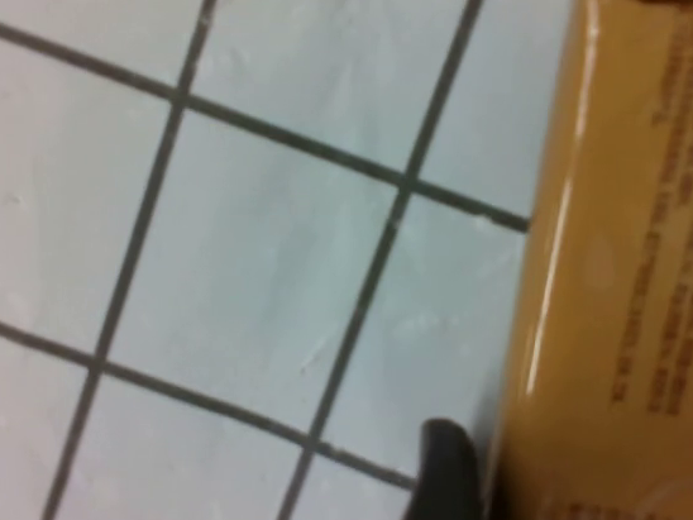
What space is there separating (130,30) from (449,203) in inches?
2.37

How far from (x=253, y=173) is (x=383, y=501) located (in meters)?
0.063

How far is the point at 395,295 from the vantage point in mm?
133

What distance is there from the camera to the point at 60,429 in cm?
14.2

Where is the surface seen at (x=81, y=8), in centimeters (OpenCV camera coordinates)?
(-4.4, -4.2, 12.9)

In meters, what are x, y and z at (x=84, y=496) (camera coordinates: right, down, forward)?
(-0.049, 0.044, 0.143)

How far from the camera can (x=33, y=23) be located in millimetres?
130

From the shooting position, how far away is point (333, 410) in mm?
137

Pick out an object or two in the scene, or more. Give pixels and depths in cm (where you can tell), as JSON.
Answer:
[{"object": "counter", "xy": [199, 270], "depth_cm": 13.5}, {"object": "orange snack packet", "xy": [629, 295]}]

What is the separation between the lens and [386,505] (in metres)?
0.139

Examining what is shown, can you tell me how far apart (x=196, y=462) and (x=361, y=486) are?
3.0 centimetres

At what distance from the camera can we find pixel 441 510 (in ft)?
0.290

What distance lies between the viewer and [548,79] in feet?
0.410

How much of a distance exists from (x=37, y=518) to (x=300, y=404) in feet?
0.181

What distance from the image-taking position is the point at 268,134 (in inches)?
5.14
